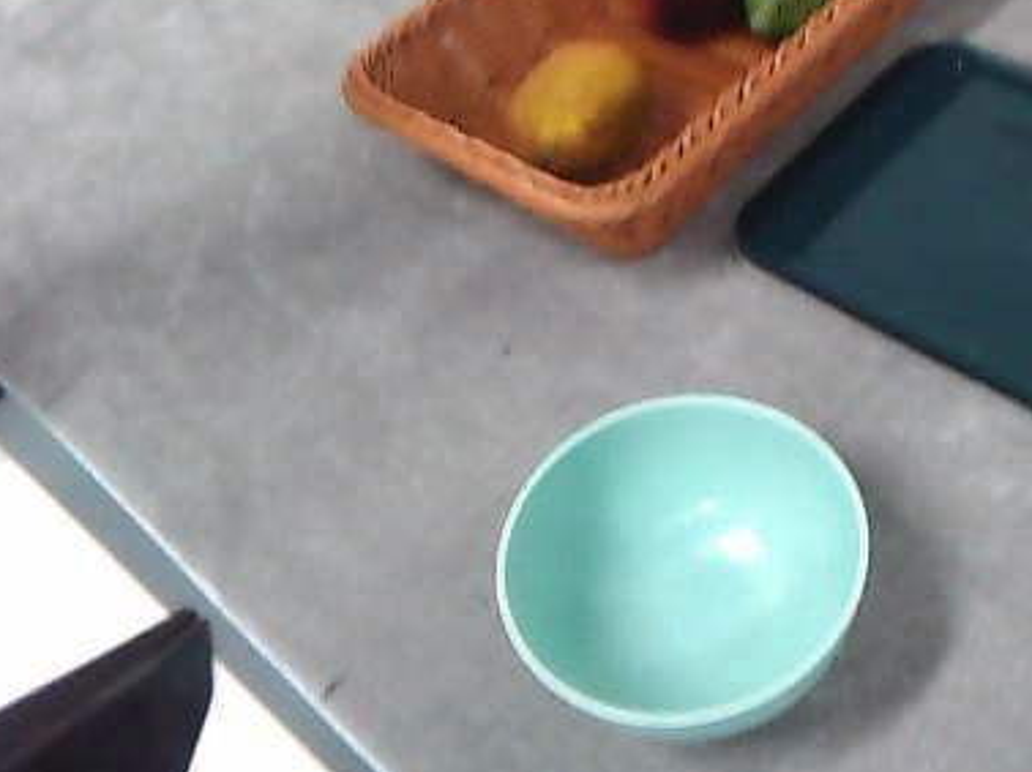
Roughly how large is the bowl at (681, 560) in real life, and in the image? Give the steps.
Physical span ~ 11.9 cm
Edges: (498, 567), (864, 567)
Span in pixels = 864 - 498 = 366 px
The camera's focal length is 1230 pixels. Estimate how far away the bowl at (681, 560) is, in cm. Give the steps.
Depth = focal length * physical span / span in pixels = 1230 * 11.9 / 366 = 40.0 cm
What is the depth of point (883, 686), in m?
0.41
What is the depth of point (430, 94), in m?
0.60
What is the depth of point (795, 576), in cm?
42.3
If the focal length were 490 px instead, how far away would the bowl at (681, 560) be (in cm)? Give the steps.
Depth = focal length * physical span / span in pixels = 490 * 11.9 / 366 = 15.9 cm
